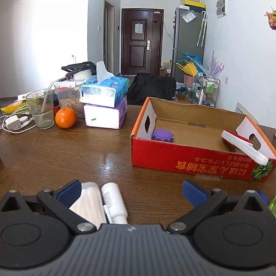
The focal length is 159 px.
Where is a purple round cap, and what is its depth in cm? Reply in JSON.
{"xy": [163, 135], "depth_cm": 37.2}
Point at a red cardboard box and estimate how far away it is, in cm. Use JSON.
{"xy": [192, 159], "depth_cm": 26.6}
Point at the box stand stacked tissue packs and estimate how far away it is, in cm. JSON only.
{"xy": [104, 104], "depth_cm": 39.1}
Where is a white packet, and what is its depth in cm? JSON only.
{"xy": [90, 202], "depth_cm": 19.9}
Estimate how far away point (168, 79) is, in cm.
151.4
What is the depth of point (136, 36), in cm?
368.5
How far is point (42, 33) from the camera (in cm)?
201.0
